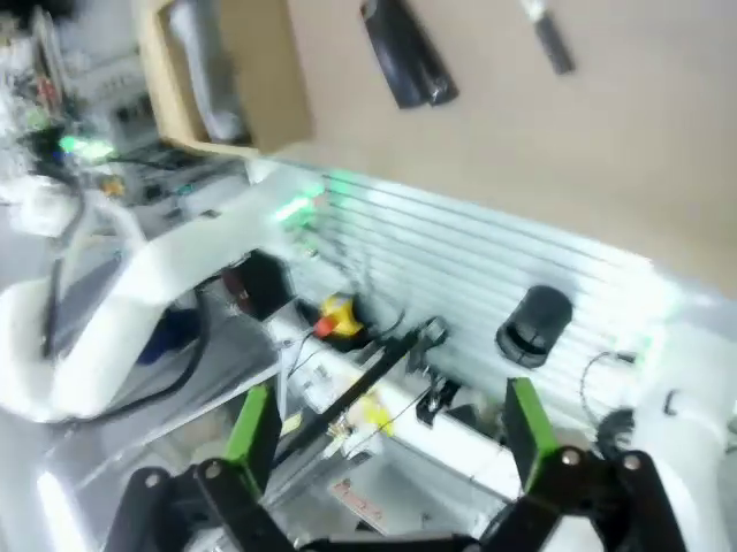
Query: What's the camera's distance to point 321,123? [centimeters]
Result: 48.5
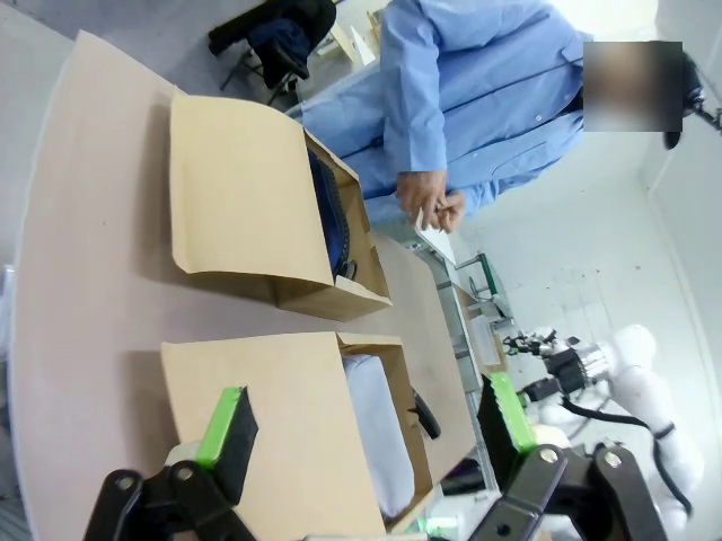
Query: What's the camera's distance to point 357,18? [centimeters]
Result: 241.7
